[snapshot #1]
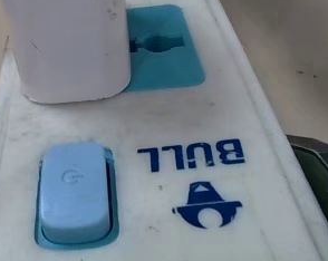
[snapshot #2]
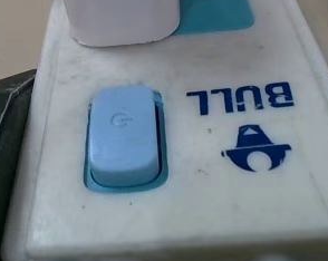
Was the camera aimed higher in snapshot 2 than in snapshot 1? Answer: no
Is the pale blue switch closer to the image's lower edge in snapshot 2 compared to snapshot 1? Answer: no
